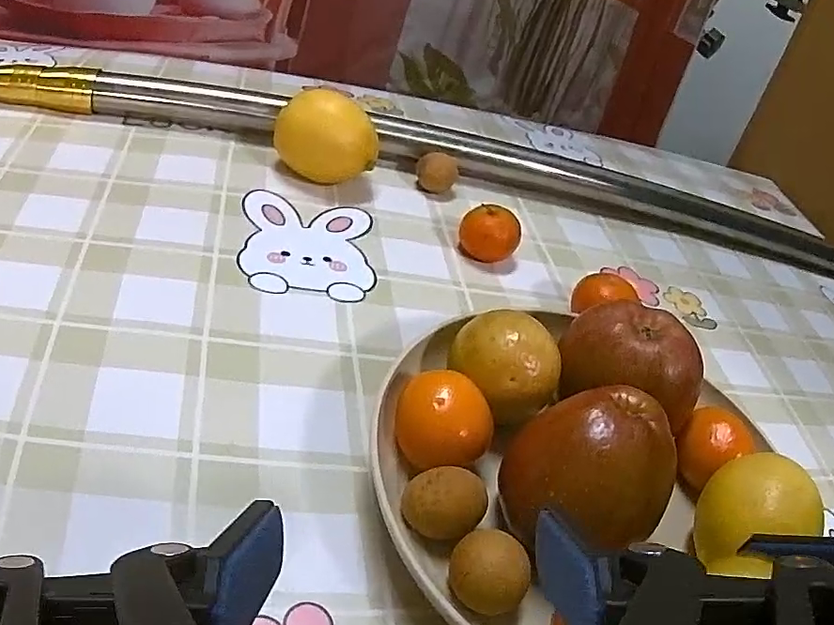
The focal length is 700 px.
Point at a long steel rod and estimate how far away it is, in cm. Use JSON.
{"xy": [62, 90], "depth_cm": 38.9}
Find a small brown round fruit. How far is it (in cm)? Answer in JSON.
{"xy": [490, 565], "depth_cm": 20.7}
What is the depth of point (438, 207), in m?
0.428
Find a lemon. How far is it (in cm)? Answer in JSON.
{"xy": [323, 132], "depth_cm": 38.1}
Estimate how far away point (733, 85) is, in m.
1.087
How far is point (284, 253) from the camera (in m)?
0.346
